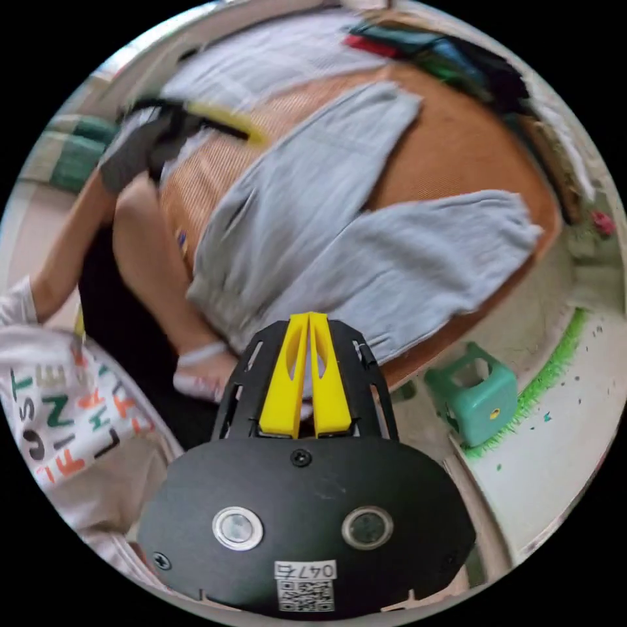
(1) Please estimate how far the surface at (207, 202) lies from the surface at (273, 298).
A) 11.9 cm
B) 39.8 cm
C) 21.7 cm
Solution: C
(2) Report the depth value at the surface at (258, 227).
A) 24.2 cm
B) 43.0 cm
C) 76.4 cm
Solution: A
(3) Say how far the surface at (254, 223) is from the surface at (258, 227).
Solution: 1.1 cm
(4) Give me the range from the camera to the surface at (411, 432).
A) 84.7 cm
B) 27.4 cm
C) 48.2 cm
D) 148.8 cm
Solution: A
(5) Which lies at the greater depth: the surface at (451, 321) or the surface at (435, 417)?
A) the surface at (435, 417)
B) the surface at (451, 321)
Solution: A
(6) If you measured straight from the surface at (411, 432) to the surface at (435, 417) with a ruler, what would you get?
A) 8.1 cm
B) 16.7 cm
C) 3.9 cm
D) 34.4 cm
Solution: B
